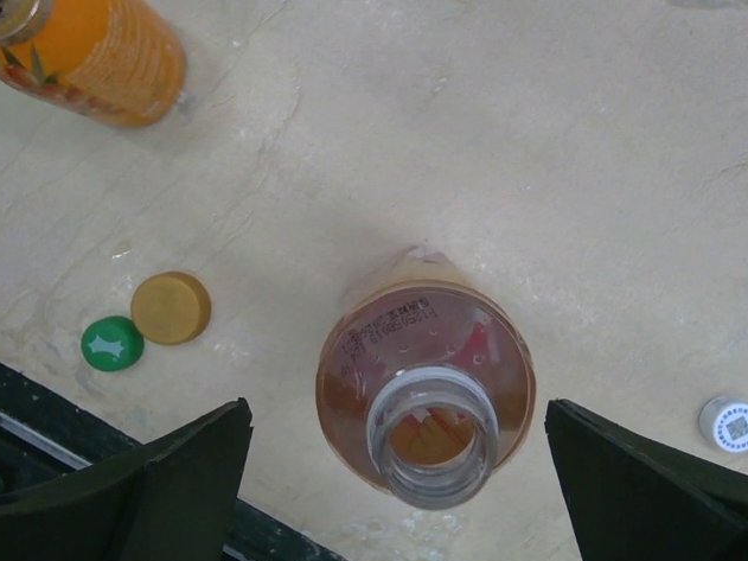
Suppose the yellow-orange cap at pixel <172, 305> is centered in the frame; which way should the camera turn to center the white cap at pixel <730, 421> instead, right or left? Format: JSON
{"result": "right"}
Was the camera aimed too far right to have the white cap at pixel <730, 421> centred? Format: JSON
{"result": "no"}
